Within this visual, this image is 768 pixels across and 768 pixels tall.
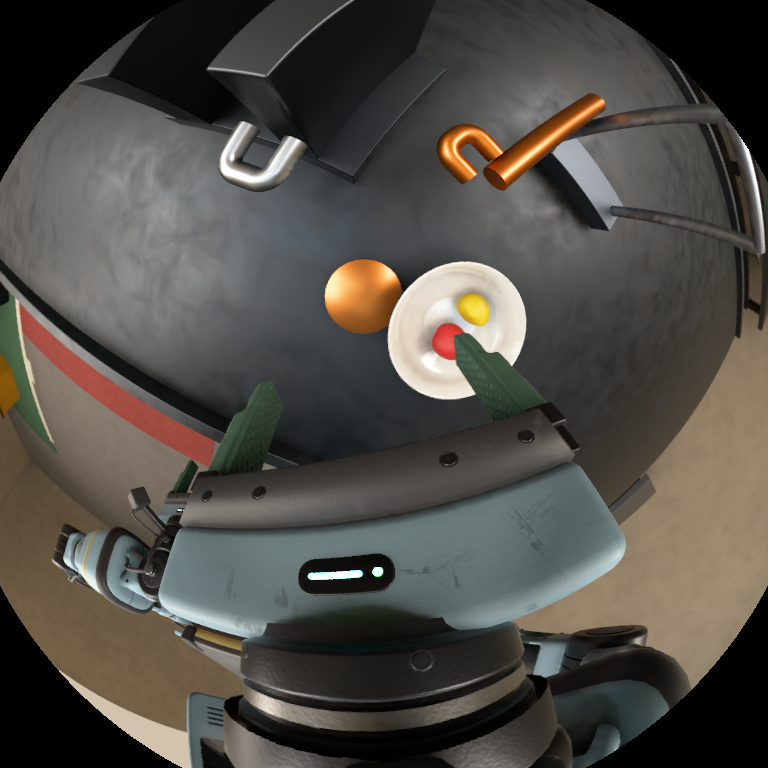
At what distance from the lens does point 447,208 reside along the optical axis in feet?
0.814

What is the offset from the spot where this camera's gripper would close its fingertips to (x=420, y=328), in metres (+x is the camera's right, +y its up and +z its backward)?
(0.058, 0.062, -0.166)

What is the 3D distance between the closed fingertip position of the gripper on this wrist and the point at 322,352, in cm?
19.8

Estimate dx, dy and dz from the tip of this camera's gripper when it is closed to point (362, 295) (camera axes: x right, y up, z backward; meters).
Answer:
(-0.012, 0.091, -0.128)

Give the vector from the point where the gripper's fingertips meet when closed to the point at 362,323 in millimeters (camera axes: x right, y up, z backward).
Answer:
(-13, 64, -149)

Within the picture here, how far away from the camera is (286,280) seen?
11.00 inches

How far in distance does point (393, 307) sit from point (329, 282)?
7.9 centimetres

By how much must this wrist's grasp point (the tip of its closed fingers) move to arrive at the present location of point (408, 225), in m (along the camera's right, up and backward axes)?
(0.040, 0.172, -0.106)

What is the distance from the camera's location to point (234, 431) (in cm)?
11.0

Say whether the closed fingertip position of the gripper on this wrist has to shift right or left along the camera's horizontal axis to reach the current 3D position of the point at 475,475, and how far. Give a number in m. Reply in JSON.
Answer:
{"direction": "right", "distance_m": 0.033}

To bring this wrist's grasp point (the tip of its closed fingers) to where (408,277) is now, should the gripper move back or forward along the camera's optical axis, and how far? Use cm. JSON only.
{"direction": "forward", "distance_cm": 14.0}

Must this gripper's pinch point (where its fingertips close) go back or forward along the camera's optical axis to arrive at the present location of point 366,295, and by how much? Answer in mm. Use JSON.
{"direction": "forward", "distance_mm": 128}

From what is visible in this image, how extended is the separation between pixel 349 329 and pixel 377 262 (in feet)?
0.284

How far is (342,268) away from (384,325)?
3.33 inches

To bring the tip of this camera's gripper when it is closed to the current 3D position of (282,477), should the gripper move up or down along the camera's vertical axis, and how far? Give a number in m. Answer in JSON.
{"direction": "down", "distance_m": 0.033}

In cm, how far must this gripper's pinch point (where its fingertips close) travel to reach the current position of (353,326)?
16.6

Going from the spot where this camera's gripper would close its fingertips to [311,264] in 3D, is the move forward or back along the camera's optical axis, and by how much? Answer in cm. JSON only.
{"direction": "forward", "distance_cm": 12.1}

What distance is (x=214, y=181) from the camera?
0.646ft

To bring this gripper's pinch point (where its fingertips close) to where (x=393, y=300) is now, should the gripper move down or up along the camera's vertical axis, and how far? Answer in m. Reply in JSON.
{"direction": "up", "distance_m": 0.089}

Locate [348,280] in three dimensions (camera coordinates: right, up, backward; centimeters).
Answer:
(-3.9, 11.4, -27.1)
